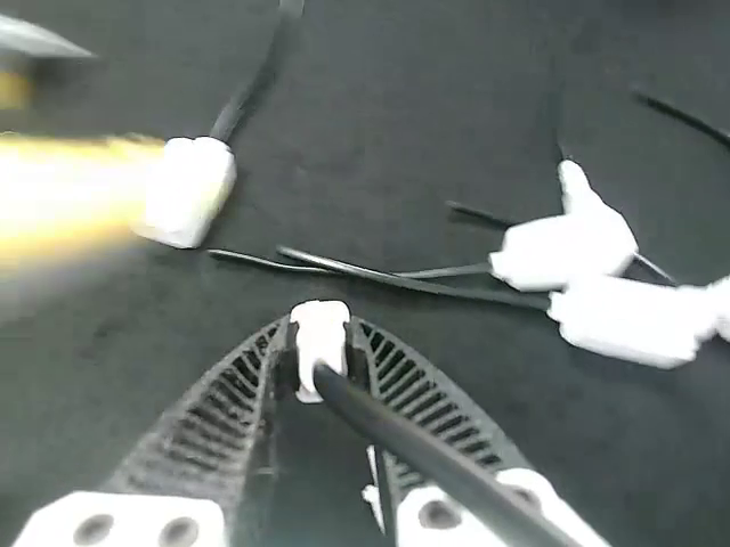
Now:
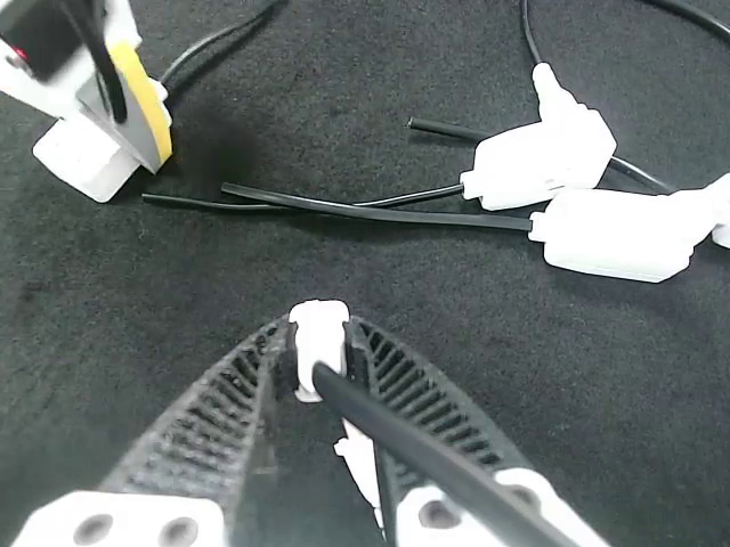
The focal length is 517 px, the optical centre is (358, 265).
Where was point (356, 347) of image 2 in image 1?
on the gripper
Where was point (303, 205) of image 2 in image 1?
[347, 270]
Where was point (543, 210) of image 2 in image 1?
[561, 290]
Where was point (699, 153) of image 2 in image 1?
[710, 251]
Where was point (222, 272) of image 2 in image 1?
hidden
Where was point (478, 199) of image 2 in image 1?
[505, 279]
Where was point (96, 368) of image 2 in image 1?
[156, 403]
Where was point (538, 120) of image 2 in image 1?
[563, 211]
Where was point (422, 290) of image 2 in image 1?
[451, 356]
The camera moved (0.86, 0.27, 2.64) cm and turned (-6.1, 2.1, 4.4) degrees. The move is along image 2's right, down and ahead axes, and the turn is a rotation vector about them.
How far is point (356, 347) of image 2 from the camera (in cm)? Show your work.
In image 1: it moves with the camera, so can't triangulate
Depth ≈ 11.8 cm
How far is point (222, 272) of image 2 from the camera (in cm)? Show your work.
In image 1: hidden, so can't triangulate
Depth ≈ 20.9 cm
